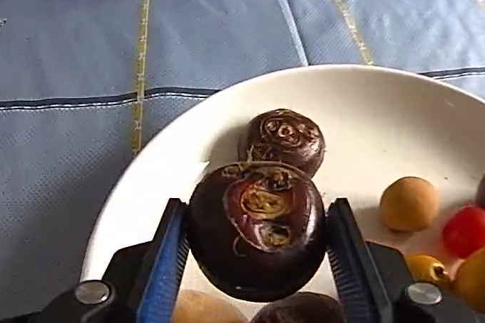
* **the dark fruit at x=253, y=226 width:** 4 centimetres
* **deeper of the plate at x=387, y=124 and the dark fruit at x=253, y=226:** the plate
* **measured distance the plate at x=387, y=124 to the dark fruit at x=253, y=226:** 16 centimetres
